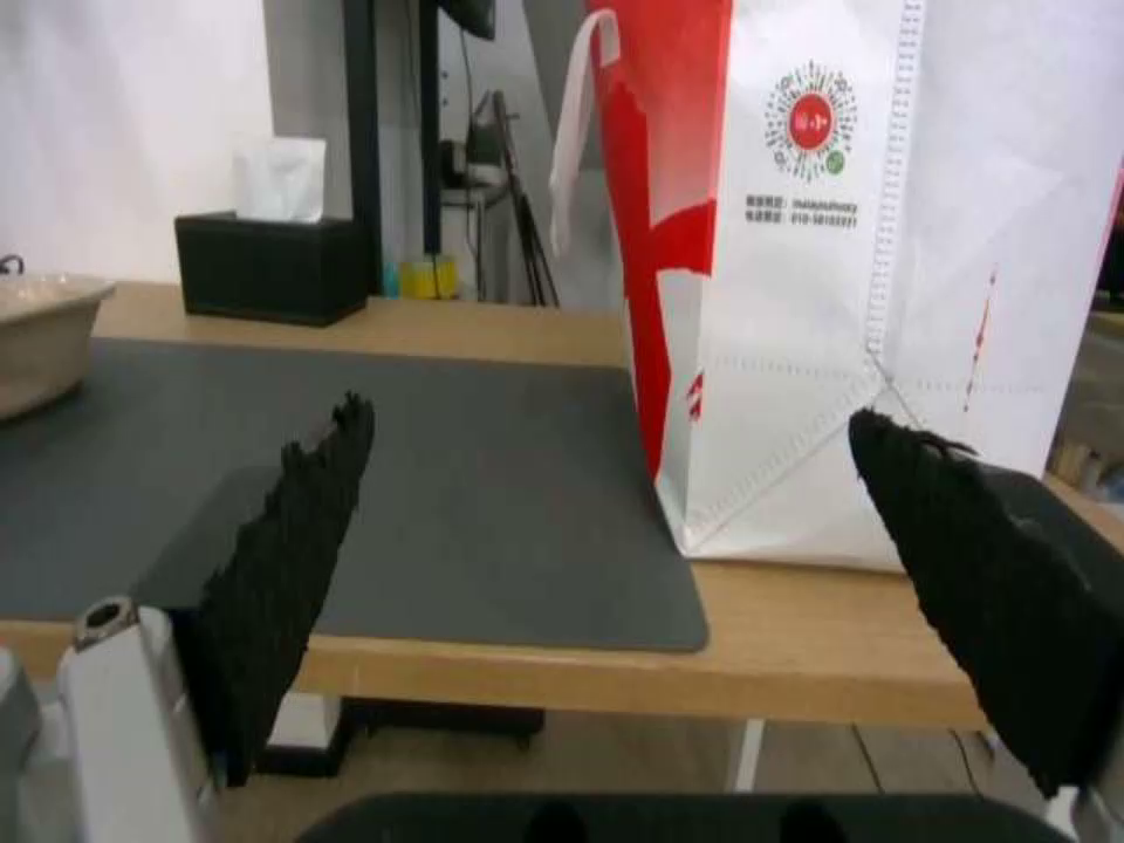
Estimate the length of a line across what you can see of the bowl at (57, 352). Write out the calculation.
Physical size ≈ 11.3 cm
Edge pixels: (57, 274), (57, 398)
Size in the image = 398 - 274 = 124 px
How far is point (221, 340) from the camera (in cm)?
67.4
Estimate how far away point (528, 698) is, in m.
0.302
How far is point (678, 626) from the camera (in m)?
0.317
